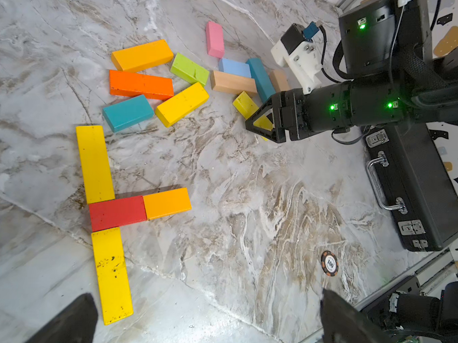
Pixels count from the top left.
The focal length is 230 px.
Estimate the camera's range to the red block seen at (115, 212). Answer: Close to 264 mm.
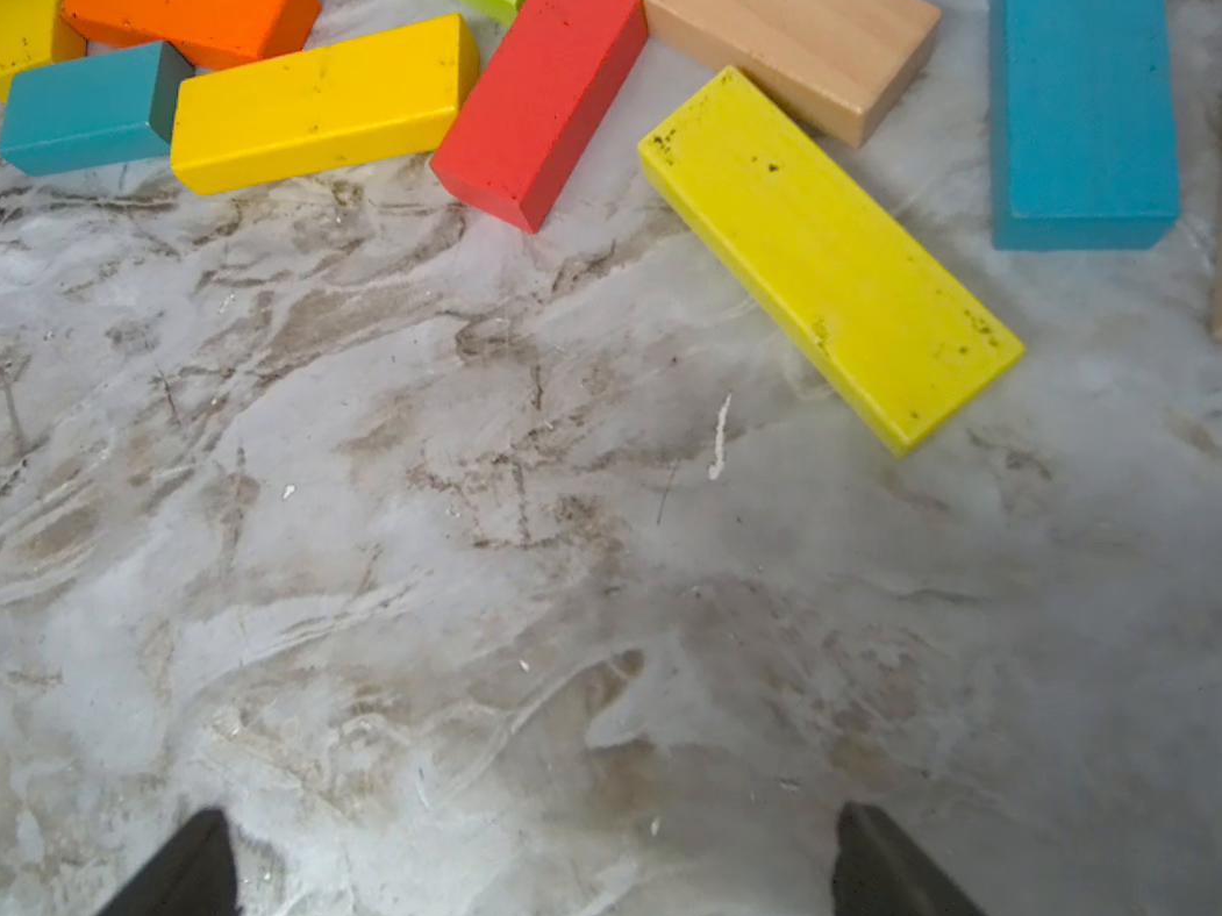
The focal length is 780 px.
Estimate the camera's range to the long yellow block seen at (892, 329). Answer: Close to 158 mm.
